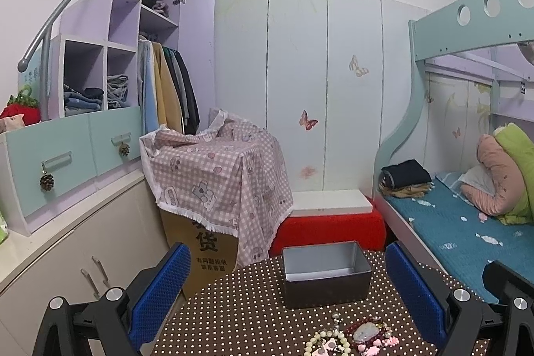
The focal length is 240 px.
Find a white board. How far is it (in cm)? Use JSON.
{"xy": [298, 13], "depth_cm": 137.9}
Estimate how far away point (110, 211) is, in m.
0.66
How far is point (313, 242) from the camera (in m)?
1.47
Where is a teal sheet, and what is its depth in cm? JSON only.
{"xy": [464, 243], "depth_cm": 92.1}
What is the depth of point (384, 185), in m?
1.56
